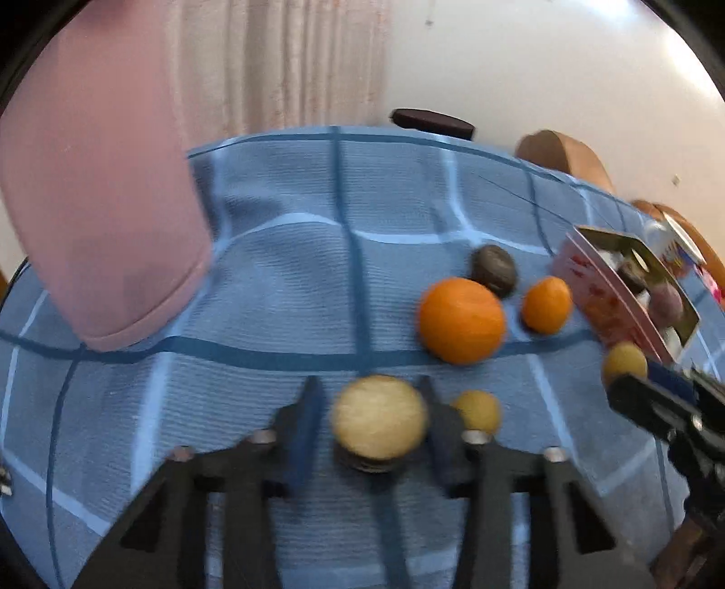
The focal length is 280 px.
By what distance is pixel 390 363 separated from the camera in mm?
140

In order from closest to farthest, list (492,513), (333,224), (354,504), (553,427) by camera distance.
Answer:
(492,513)
(354,504)
(553,427)
(333,224)

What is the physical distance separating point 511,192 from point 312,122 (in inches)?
57.51

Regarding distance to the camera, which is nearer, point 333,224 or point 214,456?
point 214,456

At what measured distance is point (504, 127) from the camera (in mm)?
1765

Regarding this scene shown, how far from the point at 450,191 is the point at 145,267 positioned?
0.243 meters

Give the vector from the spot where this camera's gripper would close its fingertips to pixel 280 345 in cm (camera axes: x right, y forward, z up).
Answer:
(-4.3, 0.8, 1.8)

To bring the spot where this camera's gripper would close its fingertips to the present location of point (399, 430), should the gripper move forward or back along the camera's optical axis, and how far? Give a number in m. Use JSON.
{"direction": "back", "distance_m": 0.041}

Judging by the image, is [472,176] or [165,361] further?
[472,176]

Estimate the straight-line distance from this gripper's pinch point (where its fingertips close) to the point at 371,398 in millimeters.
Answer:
33

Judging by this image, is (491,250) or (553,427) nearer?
(553,427)

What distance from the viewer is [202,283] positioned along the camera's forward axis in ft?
0.529

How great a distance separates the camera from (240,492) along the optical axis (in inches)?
2.12

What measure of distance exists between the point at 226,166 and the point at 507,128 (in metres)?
2.510

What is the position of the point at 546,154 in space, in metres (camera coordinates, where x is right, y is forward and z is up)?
(0.994, 1.099, 0.864)

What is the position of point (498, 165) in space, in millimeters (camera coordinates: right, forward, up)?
(139, 237, 153)

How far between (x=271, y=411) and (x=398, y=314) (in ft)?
0.282

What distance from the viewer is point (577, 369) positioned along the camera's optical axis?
0.143 m

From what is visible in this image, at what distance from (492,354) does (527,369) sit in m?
0.032

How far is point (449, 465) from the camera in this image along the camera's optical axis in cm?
6.9

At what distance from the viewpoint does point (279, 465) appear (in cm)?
6.8

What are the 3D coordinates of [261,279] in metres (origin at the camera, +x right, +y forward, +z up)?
(-0.064, 0.164, 0.021)

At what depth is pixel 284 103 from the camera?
0.983 meters

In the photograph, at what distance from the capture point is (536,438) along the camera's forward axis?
115mm

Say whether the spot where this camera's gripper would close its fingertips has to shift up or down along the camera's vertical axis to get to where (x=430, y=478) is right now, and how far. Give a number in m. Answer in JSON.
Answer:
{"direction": "down", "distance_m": 0.038}

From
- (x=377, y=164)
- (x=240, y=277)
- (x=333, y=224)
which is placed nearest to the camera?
(x=240, y=277)
